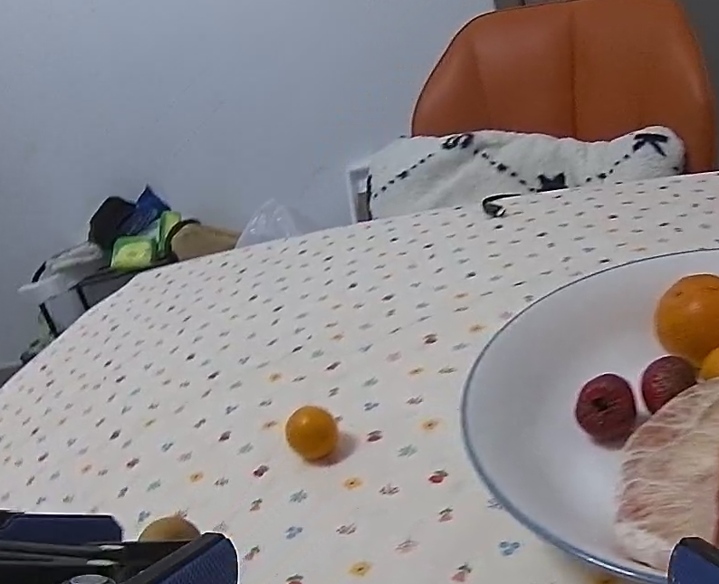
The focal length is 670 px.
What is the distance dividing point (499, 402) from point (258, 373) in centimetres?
19.3

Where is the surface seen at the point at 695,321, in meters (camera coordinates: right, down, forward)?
(0.135, 0.010, 0.251)

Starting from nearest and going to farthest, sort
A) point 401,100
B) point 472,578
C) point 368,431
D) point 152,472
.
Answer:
point 472,578, point 368,431, point 152,472, point 401,100

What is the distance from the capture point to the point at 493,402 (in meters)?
0.244

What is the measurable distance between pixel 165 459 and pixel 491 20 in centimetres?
91.4

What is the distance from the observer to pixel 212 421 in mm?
367

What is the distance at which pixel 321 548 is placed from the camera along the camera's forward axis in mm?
248

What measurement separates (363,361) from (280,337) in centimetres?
8.7

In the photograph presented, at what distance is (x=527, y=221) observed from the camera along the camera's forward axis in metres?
0.512

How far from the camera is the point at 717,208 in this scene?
0.431m

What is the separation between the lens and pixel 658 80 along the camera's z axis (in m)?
0.819

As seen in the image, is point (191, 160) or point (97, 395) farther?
point (191, 160)

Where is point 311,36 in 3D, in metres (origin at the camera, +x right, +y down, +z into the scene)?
(-0.144, -0.701, 1.767)

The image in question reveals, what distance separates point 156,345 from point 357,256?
0.173 meters

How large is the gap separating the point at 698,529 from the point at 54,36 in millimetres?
2290

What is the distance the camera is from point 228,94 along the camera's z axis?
189.8 centimetres

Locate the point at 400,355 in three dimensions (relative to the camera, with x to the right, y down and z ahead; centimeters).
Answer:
(2.3, 3.5, 37.2)

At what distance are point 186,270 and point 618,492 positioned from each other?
0.540m

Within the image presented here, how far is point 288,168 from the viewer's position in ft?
6.404

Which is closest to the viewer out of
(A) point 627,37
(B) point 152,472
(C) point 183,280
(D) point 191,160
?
(B) point 152,472

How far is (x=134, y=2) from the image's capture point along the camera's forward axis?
72.42 inches

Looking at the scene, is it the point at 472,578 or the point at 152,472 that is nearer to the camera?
the point at 472,578
